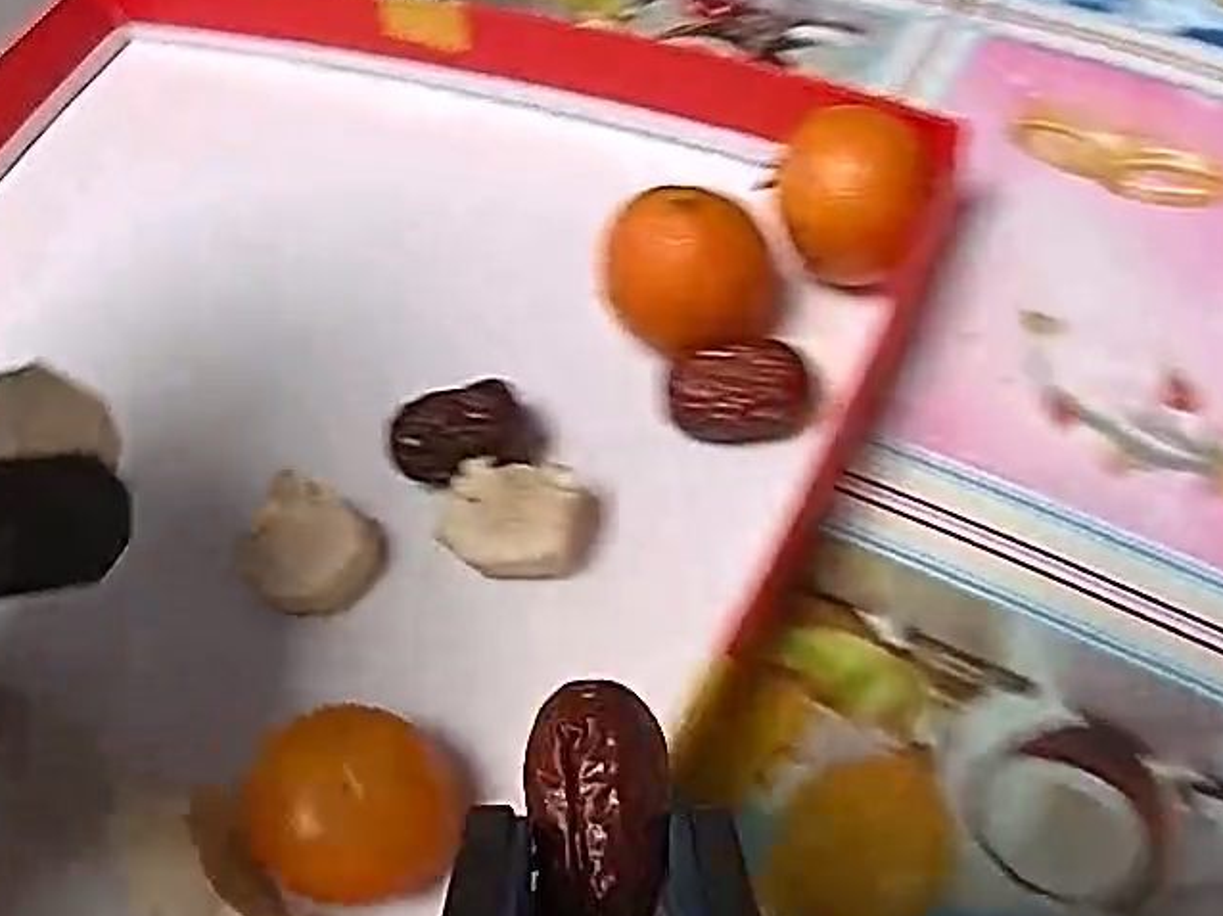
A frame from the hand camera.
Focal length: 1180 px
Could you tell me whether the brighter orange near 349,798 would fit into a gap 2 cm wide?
no
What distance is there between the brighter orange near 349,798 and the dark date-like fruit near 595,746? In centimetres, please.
6.0
